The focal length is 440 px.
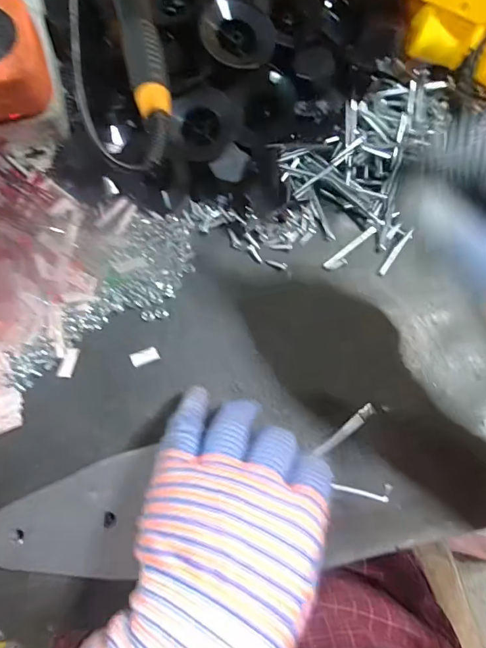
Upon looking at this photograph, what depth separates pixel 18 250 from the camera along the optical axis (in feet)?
0.90

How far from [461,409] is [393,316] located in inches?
3.00

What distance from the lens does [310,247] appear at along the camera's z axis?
30.8cm

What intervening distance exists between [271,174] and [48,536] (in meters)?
0.27

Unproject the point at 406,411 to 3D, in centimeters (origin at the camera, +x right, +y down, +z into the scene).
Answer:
(10.8, 5.8, 28.9)

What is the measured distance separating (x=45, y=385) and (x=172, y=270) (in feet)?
0.36

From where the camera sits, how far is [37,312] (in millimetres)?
272

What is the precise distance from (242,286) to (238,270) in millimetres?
11

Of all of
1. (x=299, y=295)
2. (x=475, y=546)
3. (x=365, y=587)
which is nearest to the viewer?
(x=299, y=295)

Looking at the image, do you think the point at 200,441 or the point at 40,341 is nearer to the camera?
the point at 200,441

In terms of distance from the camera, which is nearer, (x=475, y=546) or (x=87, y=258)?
(x=87, y=258)

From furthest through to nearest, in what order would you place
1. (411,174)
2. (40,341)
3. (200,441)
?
(40,341)
(200,441)
(411,174)

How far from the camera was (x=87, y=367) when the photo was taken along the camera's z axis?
0.917 feet

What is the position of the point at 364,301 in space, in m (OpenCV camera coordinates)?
(0.084, -0.016, 0.304)

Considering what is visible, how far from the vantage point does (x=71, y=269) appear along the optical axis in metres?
0.28

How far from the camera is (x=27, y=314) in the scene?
10.67 inches

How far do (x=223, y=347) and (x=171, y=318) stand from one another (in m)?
0.04

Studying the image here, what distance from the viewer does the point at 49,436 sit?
0.27 metres

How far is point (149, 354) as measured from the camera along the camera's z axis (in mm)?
283

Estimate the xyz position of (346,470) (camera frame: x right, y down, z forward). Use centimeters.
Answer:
(6.6, 9.3, 27.7)

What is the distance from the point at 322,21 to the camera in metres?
0.29

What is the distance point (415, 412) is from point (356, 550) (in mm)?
95

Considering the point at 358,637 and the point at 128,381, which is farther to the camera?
the point at 358,637
